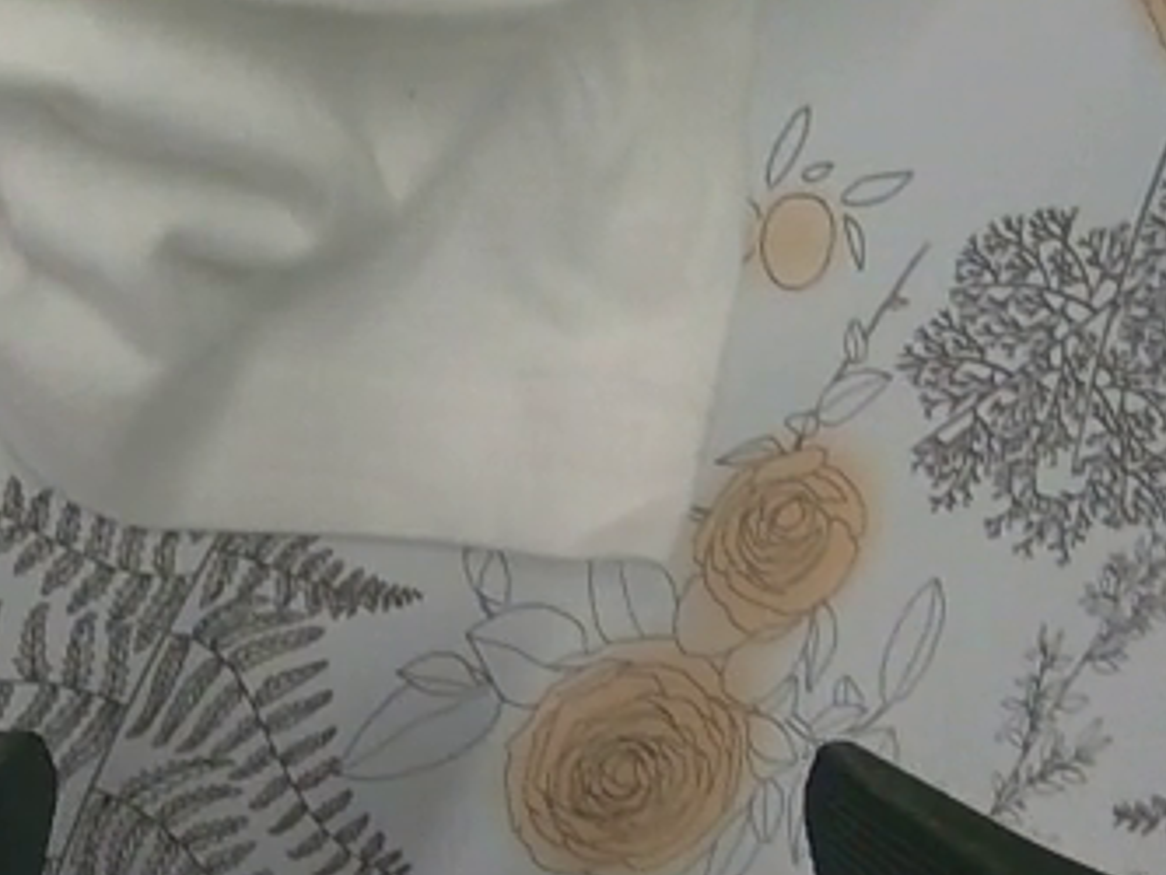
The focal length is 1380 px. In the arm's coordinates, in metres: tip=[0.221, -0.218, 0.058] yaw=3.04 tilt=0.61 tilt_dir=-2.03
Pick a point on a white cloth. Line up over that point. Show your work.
White cloth: at (323, 99)
Going straight down, the gripper lands at: (345, 639)
Error right in the picture ≈ -0.007 m
Error up in the picture ≈ 0.069 m
Picture right, in the arm's axes = (cos(yaw), sin(yaw)) = (cos(3.04), sin(3.04)) = (-0.995, 0.101)
Picture up, in the arm's axes = (-sin(yaw), cos(yaw)) = (-0.101, -0.995)
Move = error right × picture right + error up × picture up = -0.007 × (-0.995, 0.101) + 0.069 × (-0.101, -0.995) = (0.000, -0.069) m
Goal = tip + move = (0.221, -0.218) + (0.000, -0.069) = (0.221, -0.287) m
Length of the move = √(0.000² + (-0.069)²) = 0.069 m
Lined up before moving (within 0.02 m)? 0.069 ≥ 0.02, so no
